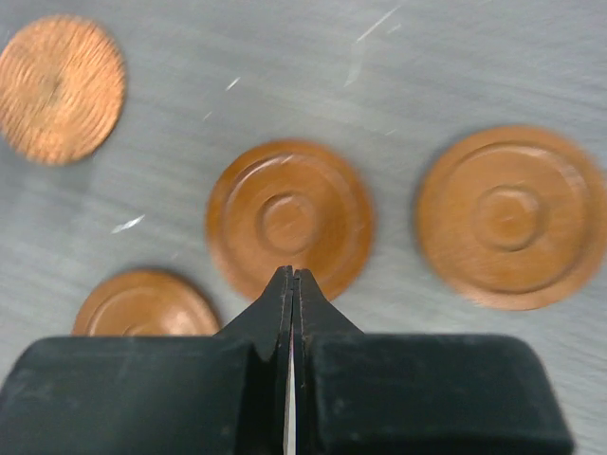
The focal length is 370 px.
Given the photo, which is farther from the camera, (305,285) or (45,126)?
(45,126)

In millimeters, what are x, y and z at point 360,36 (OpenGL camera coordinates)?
(41, 128, -242)

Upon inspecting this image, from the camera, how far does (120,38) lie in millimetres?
267

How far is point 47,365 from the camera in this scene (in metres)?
0.033

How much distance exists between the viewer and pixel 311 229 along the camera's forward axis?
23.7 centimetres

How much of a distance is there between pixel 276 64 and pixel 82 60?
5.63 inches

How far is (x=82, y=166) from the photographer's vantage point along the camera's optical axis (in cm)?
27.1

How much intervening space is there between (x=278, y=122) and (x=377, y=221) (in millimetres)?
93

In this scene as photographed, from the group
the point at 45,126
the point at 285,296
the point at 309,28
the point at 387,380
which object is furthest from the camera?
the point at 45,126

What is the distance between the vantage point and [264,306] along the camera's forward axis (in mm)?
100

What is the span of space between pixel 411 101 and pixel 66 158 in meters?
0.244

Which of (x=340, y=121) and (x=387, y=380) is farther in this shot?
(x=340, y=121)

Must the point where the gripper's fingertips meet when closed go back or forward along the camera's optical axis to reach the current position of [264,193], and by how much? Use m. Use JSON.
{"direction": "forward", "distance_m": 0.092}

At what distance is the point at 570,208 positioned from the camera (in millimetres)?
215

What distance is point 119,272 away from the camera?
0.265m

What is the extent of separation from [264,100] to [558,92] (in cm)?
18.3

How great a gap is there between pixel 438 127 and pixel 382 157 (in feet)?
0.129

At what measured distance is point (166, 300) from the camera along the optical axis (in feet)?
0.813

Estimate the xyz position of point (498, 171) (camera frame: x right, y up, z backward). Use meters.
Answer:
(0.119, 0.036, -0.221)

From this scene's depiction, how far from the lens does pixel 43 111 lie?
0.270m

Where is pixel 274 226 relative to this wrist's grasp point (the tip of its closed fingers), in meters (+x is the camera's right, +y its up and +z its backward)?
(-0.013, 0.021, -0.091)

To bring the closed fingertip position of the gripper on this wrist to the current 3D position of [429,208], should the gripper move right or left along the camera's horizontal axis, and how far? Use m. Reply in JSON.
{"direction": "right", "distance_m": 0.081}

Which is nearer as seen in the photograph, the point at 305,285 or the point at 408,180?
the point at 305,285

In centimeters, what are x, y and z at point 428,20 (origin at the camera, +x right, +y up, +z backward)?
(8.3, 13.5, -23.6)

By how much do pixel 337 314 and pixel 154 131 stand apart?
0.222 m

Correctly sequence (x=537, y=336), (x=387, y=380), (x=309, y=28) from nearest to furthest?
(x=387, y=380), (x=537, y=336), (x=309, y=28)

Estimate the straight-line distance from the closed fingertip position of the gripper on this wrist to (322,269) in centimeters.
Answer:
8.8
